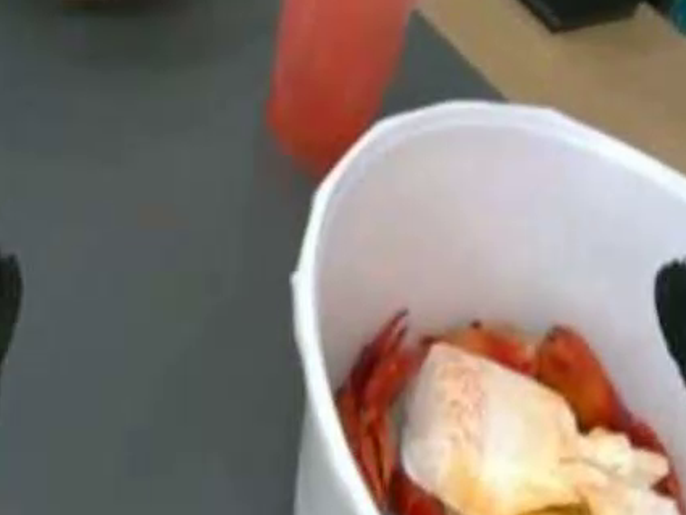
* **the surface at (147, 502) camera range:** 297 mm.
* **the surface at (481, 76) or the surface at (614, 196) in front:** The surface at (614, 196).
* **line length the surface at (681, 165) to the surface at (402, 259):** 341 mm.
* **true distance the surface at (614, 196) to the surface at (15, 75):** 309 mm.
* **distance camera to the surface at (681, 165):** 594 mm.
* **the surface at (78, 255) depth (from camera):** 357 mm.
